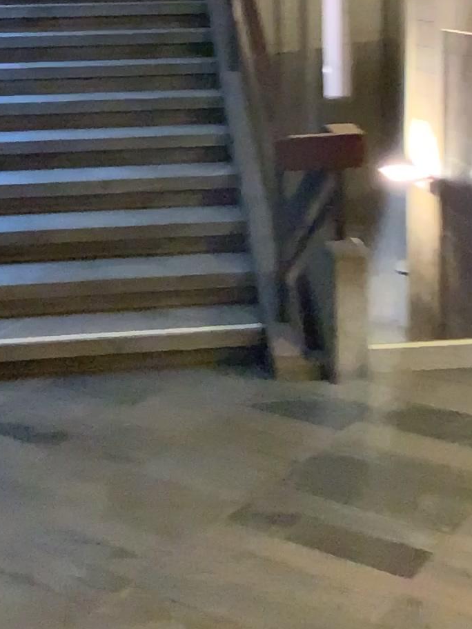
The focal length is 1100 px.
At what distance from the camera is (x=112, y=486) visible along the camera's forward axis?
11.3 ft

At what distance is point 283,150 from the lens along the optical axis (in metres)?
4.12

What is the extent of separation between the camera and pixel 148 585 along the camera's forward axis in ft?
9.57

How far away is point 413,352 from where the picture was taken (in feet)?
14.9

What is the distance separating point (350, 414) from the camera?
12.9 feet

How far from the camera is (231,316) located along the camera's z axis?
4609 mm

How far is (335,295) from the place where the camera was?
421 centimetres

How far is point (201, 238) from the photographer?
4963 millimetres

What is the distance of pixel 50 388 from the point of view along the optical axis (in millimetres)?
4247
